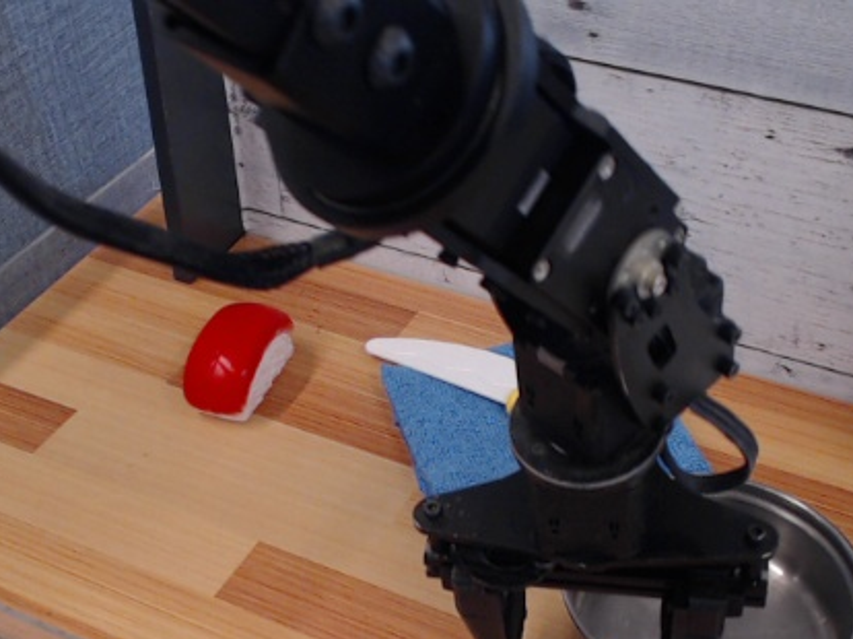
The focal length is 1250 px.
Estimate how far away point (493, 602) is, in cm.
37.2
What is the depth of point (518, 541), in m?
0.356
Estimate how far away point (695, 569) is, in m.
0.355
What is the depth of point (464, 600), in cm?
37.5
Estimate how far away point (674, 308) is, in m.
0.272
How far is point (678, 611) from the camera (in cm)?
35.7
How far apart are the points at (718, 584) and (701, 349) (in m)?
0.088
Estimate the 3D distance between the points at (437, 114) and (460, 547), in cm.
19.5
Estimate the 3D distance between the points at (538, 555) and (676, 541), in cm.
3.9
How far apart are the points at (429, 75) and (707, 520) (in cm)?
19.4
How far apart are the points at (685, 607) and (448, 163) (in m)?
0.195
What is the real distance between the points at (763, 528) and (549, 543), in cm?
6.0
